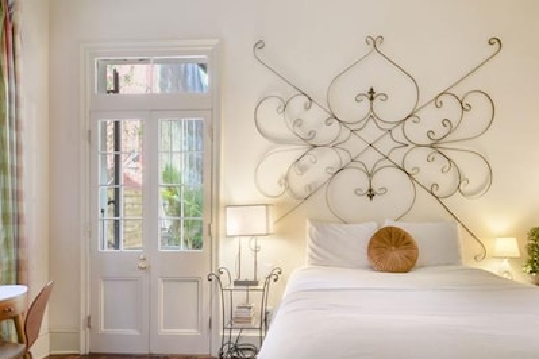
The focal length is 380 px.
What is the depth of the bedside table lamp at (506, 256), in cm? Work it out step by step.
Opposite edges: (507, 236), (507, 278)
Real size ≈ 32.9 cm
Apparent size = 278 − 236 = 42 px
Distance from the camera = focal length × real size ÷ apparent size = 380 × 32.9 ÷ 42 = 297.7 cm
